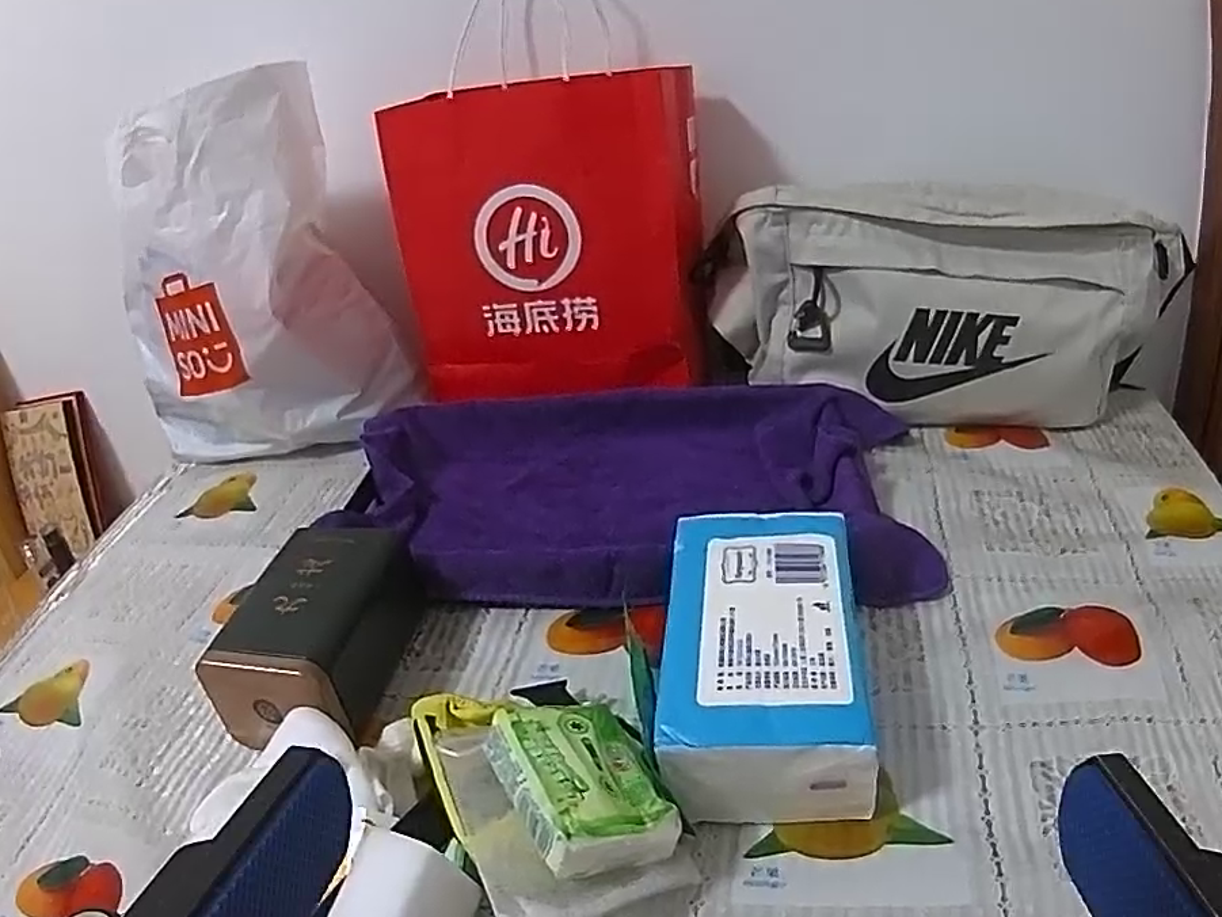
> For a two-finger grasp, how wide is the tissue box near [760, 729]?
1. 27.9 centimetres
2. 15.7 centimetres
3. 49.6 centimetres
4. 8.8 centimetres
4
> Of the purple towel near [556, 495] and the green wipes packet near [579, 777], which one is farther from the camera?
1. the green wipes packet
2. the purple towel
2
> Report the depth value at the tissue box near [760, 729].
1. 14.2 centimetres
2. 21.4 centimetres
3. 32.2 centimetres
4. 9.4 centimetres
3
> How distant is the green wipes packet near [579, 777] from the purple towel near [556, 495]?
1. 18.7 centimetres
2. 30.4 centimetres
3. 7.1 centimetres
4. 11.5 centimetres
2
